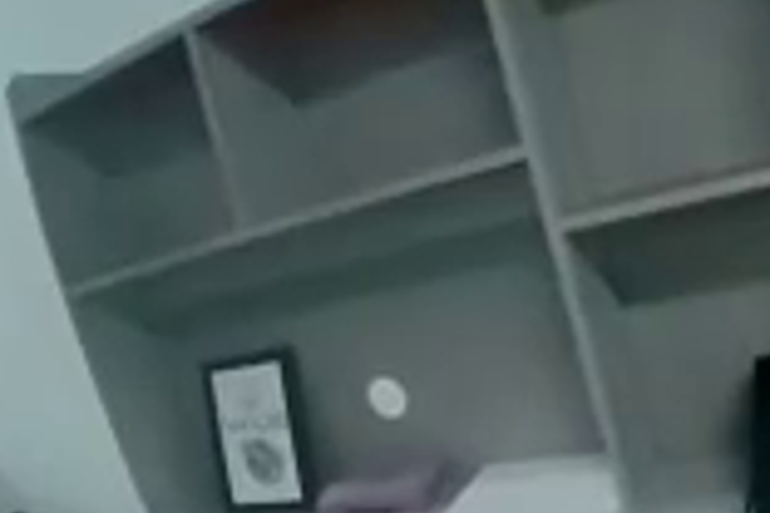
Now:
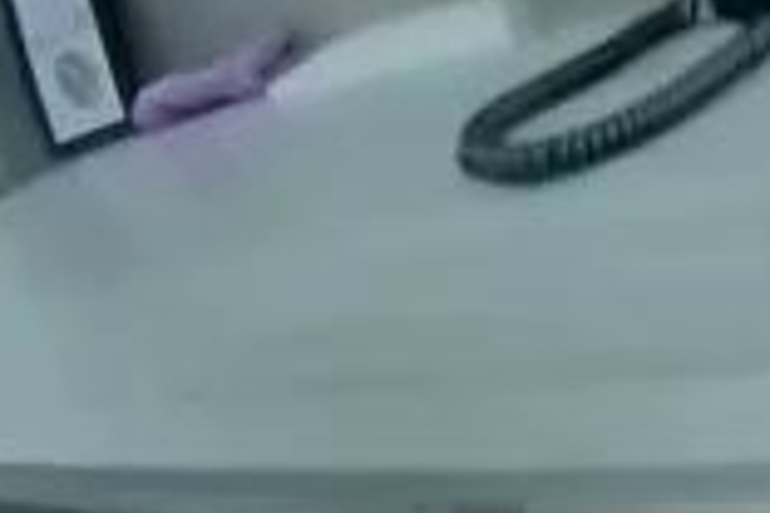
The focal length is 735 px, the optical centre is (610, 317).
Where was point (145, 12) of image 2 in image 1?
[327, 422]
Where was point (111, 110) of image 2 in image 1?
[289, 491]
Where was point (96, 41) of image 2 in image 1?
[285, 438]
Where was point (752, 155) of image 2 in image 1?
out of view
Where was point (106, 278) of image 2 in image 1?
out of view
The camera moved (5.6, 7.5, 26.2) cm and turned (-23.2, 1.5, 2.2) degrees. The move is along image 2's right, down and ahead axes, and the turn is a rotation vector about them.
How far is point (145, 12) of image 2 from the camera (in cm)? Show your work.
In image 1: (327, 422)
Lens distortion: too large to triangulate
Estimated depth ≈ 59.7 cm
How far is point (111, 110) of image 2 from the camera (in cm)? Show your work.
In image 1: (289, 491)
Lens distortion: too large to triangulate
Estimated depth ≈ 62.0 cm
